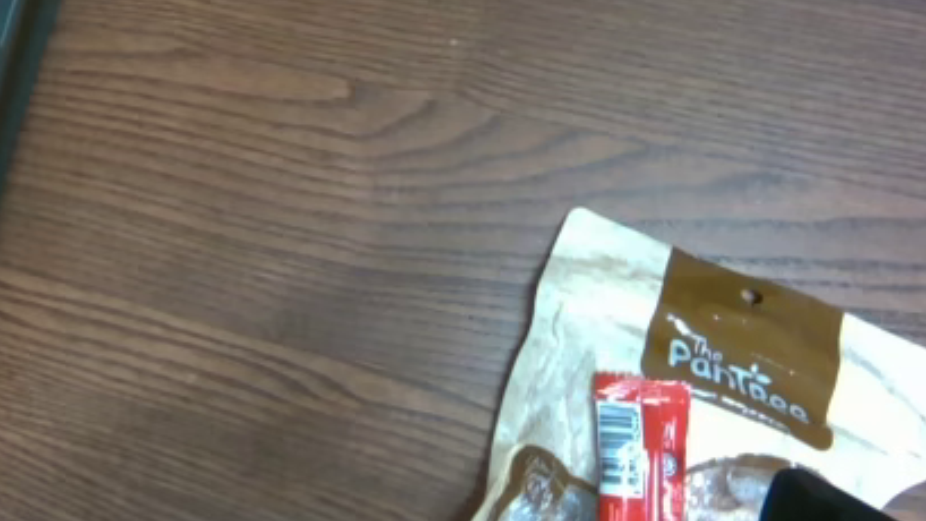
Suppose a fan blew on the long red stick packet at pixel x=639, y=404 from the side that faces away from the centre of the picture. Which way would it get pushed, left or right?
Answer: Left
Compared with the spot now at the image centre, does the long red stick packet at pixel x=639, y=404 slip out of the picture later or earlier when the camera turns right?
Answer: Later
